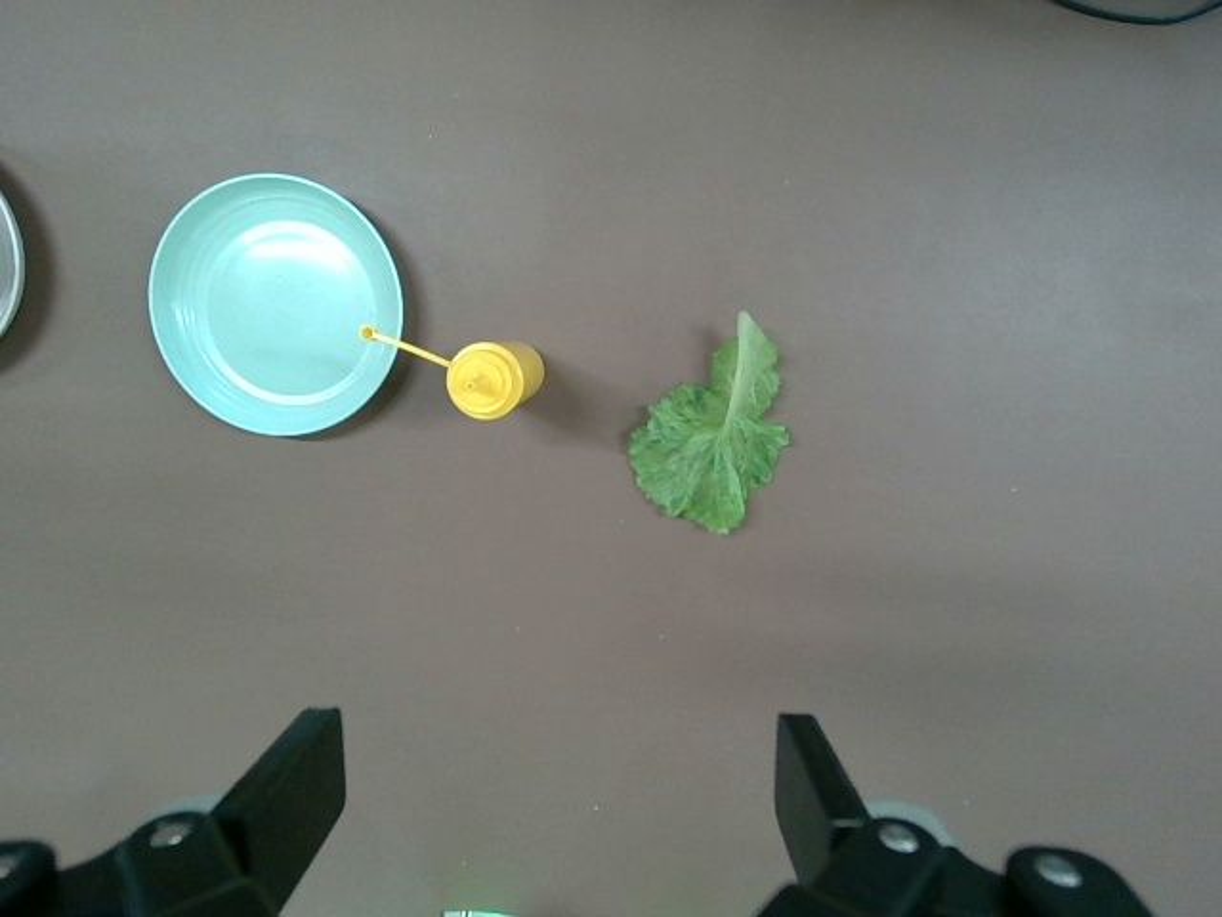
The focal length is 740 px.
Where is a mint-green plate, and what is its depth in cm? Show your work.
Pixel: (270, 277)
Edge pixels: (275, 174), (275, 434)
Size in the image = 434 − 174 = 260 px
True size ≈ 19.9 cm
Distance from the camera = focal length × true size ÷ size in the image = 740 × 19.9 ÷ 260 = 56.6 cm
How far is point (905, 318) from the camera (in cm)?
58.2
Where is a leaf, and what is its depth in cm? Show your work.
Pixel: (707, 447)
Edge pixels: (659, 505), (778, 378)
Size in the image = √((778 − 659)² + (505 − 378)²) = 174 px
True size ≈ 13.9 cm
Distance from the camera = focal length × true size ÷ size in the image = 740 × 13.9 ÷ 174 = 59.1 cm
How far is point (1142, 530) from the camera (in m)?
0.60
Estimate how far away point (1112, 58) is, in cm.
54.9
